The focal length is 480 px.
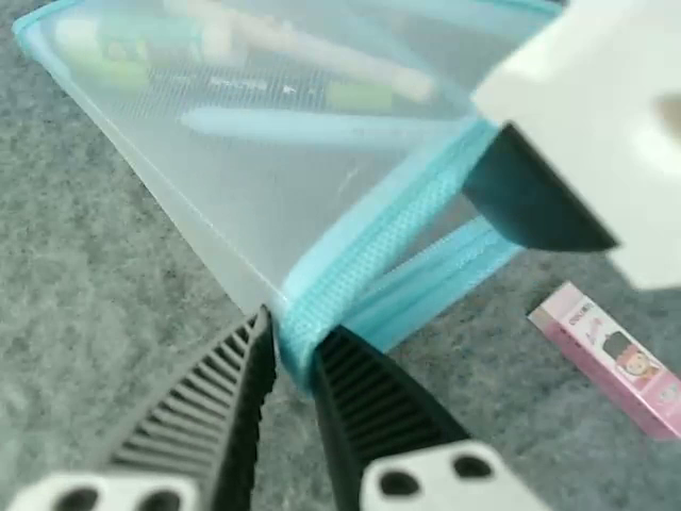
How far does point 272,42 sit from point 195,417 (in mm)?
170

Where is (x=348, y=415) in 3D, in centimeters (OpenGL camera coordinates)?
(0.3, -2.6, -7.8)

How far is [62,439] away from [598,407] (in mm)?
185

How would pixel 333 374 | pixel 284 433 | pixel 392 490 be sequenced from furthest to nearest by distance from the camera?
pixel 284 433
pixel 333 374
pixel 392 490

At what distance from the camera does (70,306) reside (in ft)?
0.561

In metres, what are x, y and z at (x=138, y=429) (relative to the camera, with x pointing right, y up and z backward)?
(-0.030, -0.027, -0.074)

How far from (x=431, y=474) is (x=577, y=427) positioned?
13.6 cm

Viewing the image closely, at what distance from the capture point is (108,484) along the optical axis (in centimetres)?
6.2

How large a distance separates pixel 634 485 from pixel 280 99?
7.39 inches

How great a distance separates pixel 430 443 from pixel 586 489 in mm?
133

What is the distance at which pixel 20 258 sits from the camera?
0.178 m

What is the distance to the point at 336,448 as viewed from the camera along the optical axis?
7.6 centimetres

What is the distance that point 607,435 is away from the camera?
0.172 m

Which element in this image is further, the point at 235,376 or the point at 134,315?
the point at 134,315

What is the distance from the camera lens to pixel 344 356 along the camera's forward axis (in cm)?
9.4

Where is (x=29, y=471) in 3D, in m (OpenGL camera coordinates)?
(-0.097, -0.070, -0.155)

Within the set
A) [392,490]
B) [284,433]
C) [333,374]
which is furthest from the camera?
[284,433]

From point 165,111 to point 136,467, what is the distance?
145mm

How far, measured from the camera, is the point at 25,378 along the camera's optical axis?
0.163 m

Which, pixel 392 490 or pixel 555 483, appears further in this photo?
pixel 555 483

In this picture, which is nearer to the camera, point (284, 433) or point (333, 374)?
point (333, 374)

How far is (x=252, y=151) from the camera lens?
17.0 cm

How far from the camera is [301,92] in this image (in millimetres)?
185
